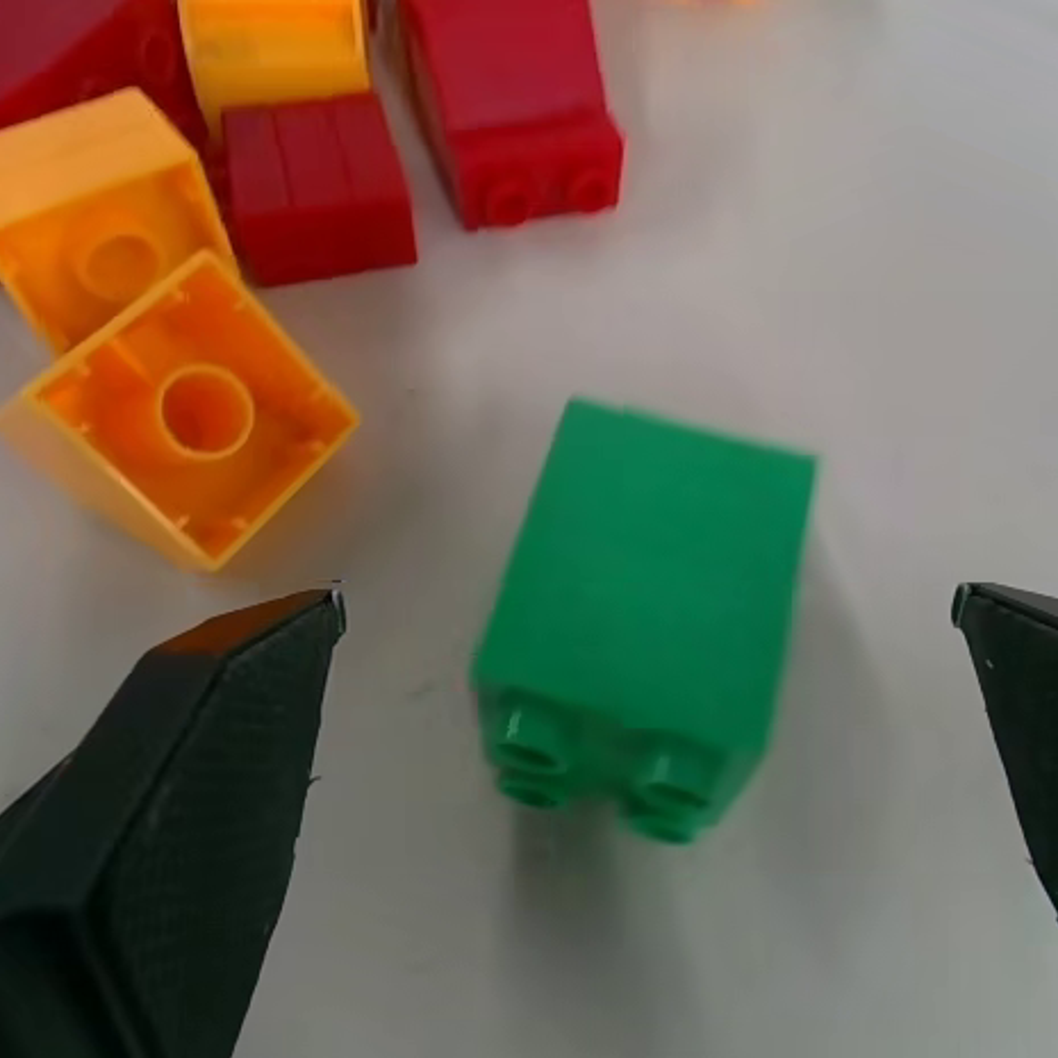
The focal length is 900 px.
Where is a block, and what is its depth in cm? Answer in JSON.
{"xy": [631, 654], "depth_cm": 10.2}
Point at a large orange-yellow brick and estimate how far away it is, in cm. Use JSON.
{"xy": [85, 203], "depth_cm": 12.4}
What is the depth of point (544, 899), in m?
0.117
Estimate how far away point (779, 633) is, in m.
0.105
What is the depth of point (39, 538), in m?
0.137
